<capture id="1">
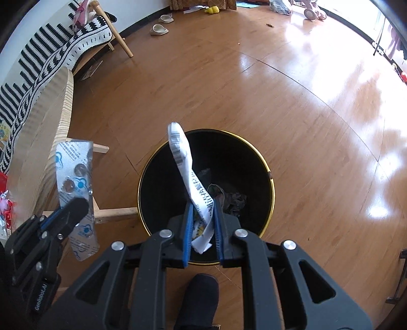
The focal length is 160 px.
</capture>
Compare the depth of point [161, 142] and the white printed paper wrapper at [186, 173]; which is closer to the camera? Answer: The white printed paper wrapper at [186, 173].
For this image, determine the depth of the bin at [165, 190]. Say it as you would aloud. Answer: Thirty-six centimetres.
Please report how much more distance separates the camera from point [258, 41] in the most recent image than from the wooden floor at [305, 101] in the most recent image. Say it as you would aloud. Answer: Seventeen centimetres.
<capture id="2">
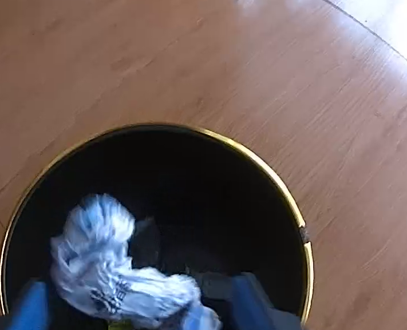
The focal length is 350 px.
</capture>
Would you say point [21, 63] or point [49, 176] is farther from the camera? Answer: Point [21, 63].
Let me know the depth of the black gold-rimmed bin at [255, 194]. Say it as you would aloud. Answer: Twenty-nine centimetres.
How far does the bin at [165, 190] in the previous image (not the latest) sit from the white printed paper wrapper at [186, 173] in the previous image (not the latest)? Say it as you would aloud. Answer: Twenty-six centimetres.
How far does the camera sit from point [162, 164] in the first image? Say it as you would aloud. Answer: Thirty-two centimetres.
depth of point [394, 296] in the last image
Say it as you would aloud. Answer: Forty-six centimetres.
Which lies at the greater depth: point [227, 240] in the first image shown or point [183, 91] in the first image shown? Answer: Point [183, 91] in the first image shown.
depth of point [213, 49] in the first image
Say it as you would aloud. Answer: Seventy-three centimetres.
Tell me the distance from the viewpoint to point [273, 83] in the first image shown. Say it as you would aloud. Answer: Fifty-eight centimetres.
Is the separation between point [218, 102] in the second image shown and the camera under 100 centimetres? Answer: Yes.
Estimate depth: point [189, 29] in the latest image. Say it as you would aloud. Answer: Sixty-six centimetres.
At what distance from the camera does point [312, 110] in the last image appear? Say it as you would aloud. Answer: Fifty-eight centimetres.
